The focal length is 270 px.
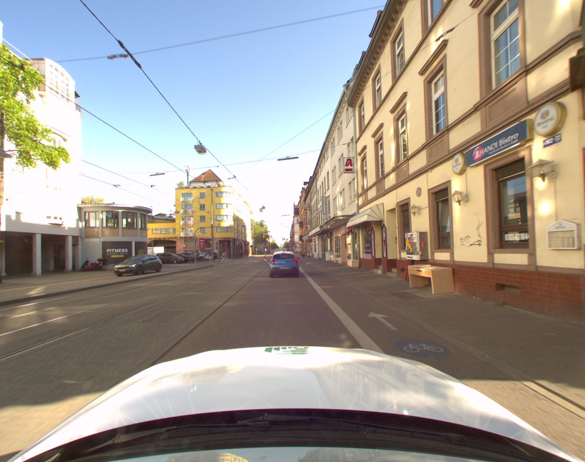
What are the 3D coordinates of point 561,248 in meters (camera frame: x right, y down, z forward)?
(5.04, 0.34, 5.26)

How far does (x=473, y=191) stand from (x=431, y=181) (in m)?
2.20

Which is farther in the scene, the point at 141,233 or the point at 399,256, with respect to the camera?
the point at 141,233

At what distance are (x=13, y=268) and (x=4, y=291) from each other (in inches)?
693

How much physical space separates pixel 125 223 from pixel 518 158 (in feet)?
114

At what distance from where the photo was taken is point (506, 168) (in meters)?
6.70

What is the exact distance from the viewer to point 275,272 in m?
14.6

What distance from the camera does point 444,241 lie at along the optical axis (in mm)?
9761

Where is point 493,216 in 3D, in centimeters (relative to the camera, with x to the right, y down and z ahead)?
(503, -34, 700)

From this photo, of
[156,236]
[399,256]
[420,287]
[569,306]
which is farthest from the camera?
[156,236]

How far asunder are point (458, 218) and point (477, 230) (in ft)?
3.02

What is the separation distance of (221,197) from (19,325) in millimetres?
59420

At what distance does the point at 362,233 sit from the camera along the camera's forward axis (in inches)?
734

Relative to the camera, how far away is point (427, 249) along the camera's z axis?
10.0m

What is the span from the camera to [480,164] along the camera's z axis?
290 inches

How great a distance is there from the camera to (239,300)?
8330 mm

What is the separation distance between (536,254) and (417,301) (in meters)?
2.76

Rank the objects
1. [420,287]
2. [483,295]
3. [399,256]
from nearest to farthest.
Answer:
[483,295]
[420,287]
[399,256]

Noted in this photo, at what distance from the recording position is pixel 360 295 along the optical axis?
29.0ft

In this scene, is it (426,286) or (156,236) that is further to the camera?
(156,236)

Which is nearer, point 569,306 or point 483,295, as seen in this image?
point 569,306

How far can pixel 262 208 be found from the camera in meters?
26.5

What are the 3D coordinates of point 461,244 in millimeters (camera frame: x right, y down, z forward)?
(4986, 418, 8183)
